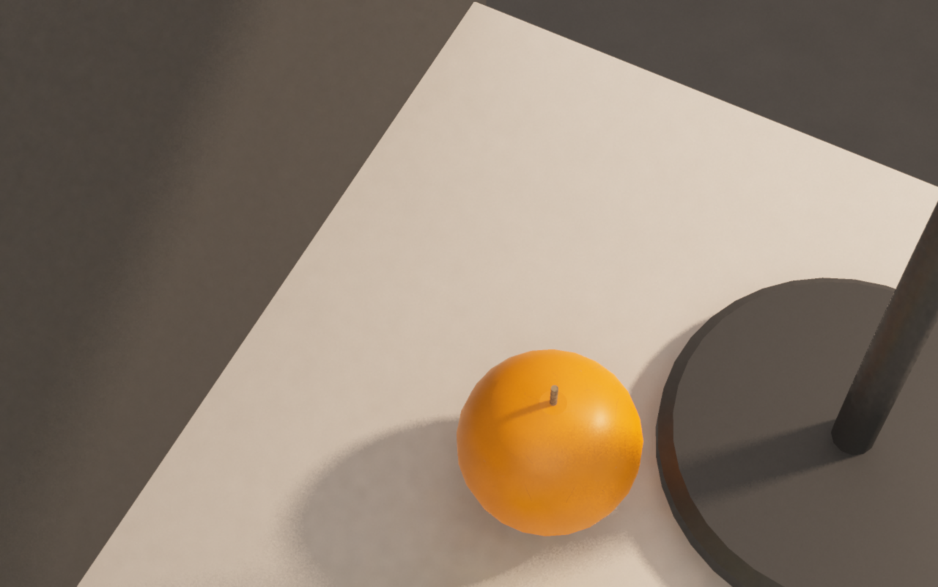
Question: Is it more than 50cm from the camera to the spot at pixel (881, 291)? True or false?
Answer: True

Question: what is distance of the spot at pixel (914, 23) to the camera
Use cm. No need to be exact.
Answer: I'd estimate 165cm.

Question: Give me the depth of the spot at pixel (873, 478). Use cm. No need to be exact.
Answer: 57cm.

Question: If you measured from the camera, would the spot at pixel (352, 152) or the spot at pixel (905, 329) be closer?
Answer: Pretty sure it's the spot at pixel (905, 329).

